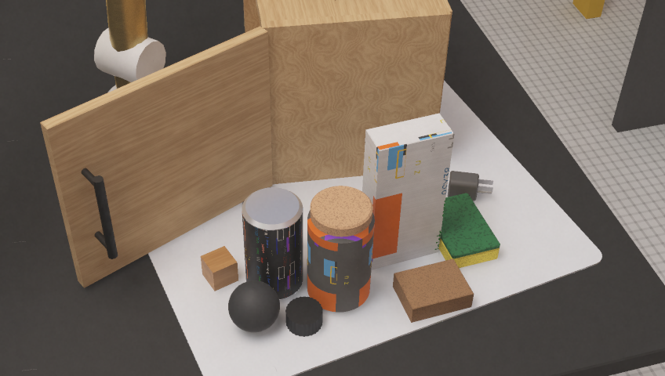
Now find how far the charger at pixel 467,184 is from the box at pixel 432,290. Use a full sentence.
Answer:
The vector from the box at pixel 432,290 to the charger at pixel 467,184 has a length of 7.2 inches.
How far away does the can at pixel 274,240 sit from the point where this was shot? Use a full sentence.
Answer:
From the lens, the can at pixel 274,240 is about 40.5 inches away.
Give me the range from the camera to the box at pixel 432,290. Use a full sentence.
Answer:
From the viewpoint of this photo, the box at pixel 432,290 is 42.7 inches away.
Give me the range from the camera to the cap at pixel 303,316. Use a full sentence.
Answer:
Relative to the camera, the cap at pixel 303,316 sits at a depth of 41.7 inches.
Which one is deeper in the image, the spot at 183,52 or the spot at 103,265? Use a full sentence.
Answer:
Of the spot at 103,265 and the spot at 183,52, the one with the larger depth is the spot at 183,52.
